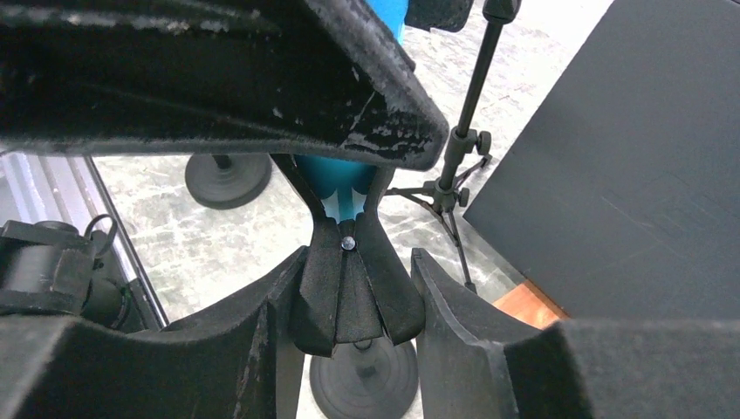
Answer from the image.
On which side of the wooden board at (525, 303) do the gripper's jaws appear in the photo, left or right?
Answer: Left.
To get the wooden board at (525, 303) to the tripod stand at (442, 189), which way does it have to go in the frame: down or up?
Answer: Up.
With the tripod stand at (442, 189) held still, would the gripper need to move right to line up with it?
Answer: Yes.
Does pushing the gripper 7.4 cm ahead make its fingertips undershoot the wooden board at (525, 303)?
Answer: Yes.
